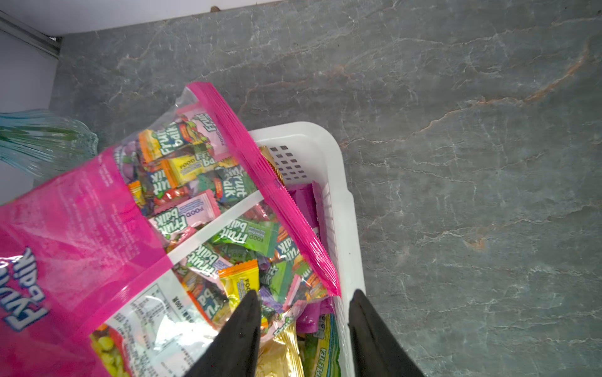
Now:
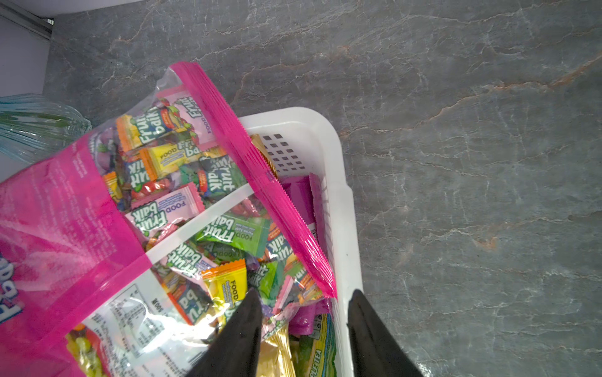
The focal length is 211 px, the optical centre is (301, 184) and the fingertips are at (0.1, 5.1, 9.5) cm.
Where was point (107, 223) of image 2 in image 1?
[132, 227]
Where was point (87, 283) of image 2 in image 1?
[112, 284]
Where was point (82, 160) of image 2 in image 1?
[108, 170]
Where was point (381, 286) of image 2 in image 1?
[380, 287]
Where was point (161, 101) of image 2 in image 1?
[180, 117]
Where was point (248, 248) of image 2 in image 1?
[260, 249]
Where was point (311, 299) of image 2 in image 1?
[317, 297]
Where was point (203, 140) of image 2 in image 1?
[217, 151]
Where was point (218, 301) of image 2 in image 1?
[233, 298]
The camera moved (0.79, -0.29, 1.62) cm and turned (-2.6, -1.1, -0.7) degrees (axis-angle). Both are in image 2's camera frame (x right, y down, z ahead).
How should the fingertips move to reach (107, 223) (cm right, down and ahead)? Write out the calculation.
Same point in image 1: (132, 227)
Lens distortion: small
Without the rotation = (132, 227) rotated by (2.6, 1.1, 0.7) degrees = (139, 215)
Parallax in x = 139 - 107 = 32 px
Pixels from centre = 139 - 301 = -162 px
Depth = (focal length × move right - pixels from centre × move ahead) / parallax = (211 × 0.79 - (-162) × 1.62) / 32 = (166.69 - (-262.44)) / 32 = 429.13 / 32 = 13.4 cm
Right of the camera ≈ -12.4 cm
Down from the camera ≈ 2.3 cm
Offset = (right, down, depth) - fingertips = (-12.4, 2.3, 13.4) - (0.1, 5.1, 9.5) = (-12.5, -2.8, 3.9) cm
Between the fingers? no
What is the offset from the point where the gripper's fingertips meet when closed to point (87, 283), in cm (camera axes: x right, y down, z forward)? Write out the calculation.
Same point in image 1: (112, 284)
Lens distortion: small
Without the rotation = (112, 284) rotated by (2.6, 1.1, 0.7) degrees = (122, 269)
Parallax in x = 122 - 87 = 35 px
Pixels from centre = 122 - 301 = -179 px
Depth = (focal length × move right - pixels from centre × move ahead) / parallax = (211 × 0.79 - (-179) × 1.62) / 35 = (166.69 - (-289.98)) / 35 = 456.67 / 35 = 13.0 cm
Right of the camera ≈ -13.2 cm
Down from the camera ≈ 5.8 cm
Offset = (right, down, depth) - fingertips = (-13.2, 5.8, 13.0) - (0.1, 5.1, 9.5) = (-13.3, 0.7, 3.5) cm
Between the fingers? no
